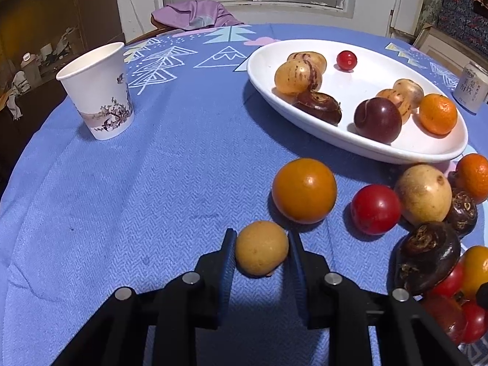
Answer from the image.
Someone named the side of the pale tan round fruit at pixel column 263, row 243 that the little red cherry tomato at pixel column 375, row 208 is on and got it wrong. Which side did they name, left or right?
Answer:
left
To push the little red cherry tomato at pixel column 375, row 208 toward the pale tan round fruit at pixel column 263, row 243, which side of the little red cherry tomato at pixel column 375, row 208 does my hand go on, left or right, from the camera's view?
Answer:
right
